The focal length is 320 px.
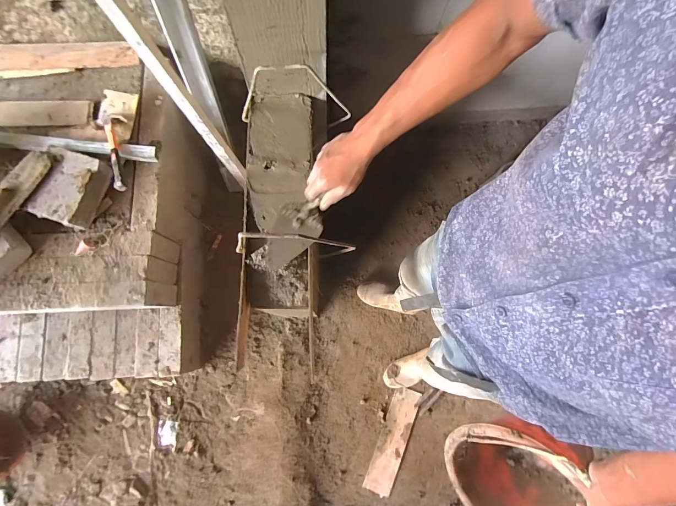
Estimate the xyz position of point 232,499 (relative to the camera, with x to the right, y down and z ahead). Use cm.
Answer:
(-37.2, 87.1, 114.5)

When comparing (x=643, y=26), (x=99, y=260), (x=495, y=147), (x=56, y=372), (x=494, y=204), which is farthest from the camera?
(x=495, y=147)

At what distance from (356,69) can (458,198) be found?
0.697 m

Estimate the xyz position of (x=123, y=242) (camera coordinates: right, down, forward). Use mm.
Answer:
(-630, -31, 951)

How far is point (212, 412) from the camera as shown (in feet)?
3.990

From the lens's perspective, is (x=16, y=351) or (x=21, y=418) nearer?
(x=16, y=351)

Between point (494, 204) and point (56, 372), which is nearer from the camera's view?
point (494, 204)

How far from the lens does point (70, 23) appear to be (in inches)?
39.89

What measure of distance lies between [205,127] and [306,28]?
53.5cm

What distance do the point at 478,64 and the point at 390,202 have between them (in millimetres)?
1084

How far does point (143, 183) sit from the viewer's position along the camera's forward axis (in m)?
1.001

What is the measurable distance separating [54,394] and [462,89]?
1.636 meters

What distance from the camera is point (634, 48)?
7.03 inches

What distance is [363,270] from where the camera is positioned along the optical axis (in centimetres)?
136.9

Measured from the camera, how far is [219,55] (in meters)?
1.163

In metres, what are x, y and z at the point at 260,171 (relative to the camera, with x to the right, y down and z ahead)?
(-0.168, -0.176, 0.700)

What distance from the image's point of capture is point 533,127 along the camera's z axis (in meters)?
1.546

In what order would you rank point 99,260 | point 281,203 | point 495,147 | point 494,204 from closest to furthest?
point 494,204 < point 281,203 < point 99,260 < point 495,147

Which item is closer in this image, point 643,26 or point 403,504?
point 643,26

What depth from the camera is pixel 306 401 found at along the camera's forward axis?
1223mm

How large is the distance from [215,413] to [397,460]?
27.64 inches

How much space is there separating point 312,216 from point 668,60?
1.678ft

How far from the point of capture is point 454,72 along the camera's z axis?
0.396 meters
